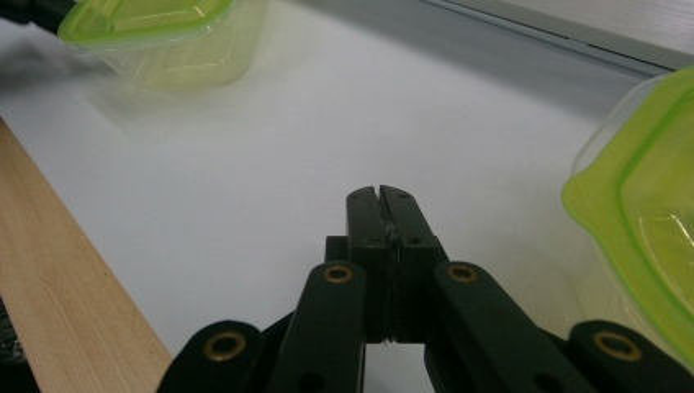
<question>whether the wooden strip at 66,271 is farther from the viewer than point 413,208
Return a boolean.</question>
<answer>true</answer>
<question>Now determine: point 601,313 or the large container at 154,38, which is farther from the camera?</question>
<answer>the large container at 154,38</answer>
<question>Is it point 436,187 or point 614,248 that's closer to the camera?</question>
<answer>point 614,248</answer>
